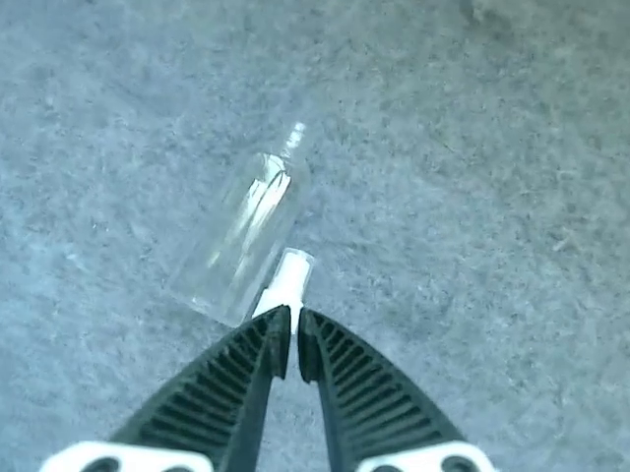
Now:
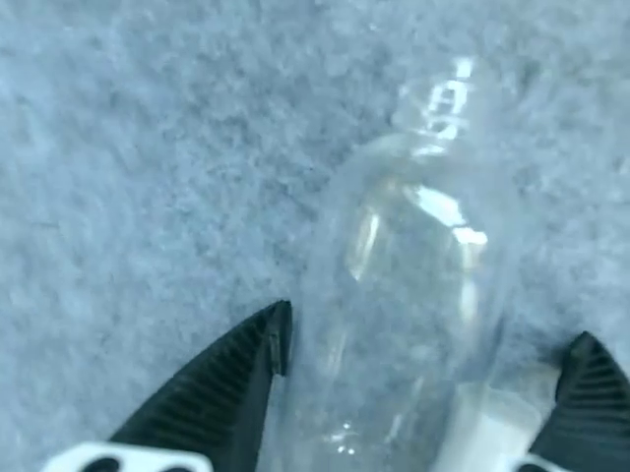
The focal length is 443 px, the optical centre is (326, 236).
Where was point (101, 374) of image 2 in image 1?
[143, 266]
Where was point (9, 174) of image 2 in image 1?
[121, 179]
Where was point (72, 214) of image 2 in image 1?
[146, 195]
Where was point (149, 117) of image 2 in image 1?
[187, 158]
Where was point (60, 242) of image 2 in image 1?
[138, 207]
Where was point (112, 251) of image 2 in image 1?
[161, 210]
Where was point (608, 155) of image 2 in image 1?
[366, 173]
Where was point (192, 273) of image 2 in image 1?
[195, 220]
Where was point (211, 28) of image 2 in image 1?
[217, 128]
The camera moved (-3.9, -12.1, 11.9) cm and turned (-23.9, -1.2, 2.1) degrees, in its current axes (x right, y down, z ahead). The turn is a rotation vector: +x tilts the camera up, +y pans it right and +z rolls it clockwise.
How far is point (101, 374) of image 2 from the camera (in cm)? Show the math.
In image 1: (143, 266)
Lens distortion: small
Corrected for the turn = (143, 266) rotated by (23.9, 1.2, -2.1) degrees = (141, 82)
Parallax in y = 82 - 374 = -292 px
Pixels from centre = 82 - 236 = -154 px
Depth = (focal length × move down - pixels from centre × move ahead) / parallax = (443 × (-12.1) - (-154) × 11.9) / (-292) = (-5360.3 - (-1832.6)) / (-292) = -3527.7 / (-292) = 12.1 cm
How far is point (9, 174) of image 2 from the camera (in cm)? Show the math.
In image 1: (121, 179)
Lens distortion: small
Corrected for the turn = (121, 179) rotated by (23.9, 1.2, -2.1) degrees = (96, -21)
Parallax in y = -21 - 174 = -195 px
Pixels from centre = -21 - 236 = -257 px
Depth = (focal length × move down - pixels from centre × move ahead) / parallax = (443 × (-12.1) - (-257) × 11.9) / (-195) = (-5360.3 - (-3058.3)) / (-195) = -2302 / (-195) = 11.8 cm
